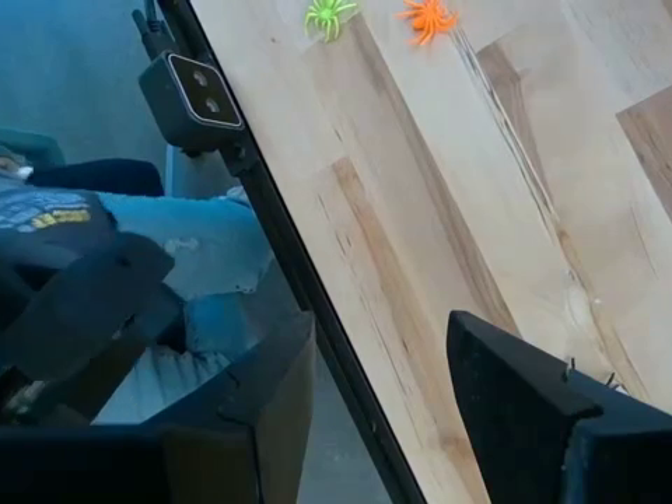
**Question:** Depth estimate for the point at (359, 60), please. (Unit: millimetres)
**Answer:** 265 millimeters

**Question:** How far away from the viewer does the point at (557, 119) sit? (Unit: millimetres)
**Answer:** 231 millimeters

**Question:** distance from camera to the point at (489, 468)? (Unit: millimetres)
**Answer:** 84 millimeters

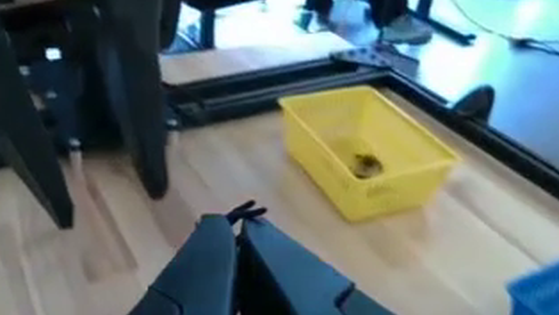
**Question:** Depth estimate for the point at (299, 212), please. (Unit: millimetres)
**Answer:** 549 millimeters

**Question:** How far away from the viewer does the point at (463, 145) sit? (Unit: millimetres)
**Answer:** 683 millimeters

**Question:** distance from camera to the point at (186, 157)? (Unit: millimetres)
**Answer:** 602 millimeters

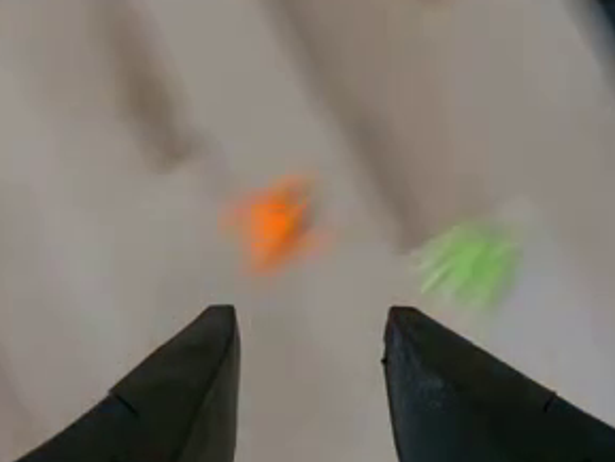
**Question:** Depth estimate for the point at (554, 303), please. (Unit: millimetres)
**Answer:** 222 millimeters

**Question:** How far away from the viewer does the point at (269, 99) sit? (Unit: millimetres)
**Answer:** 221 millimeters

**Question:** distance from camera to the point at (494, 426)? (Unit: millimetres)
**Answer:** 71 millimeters

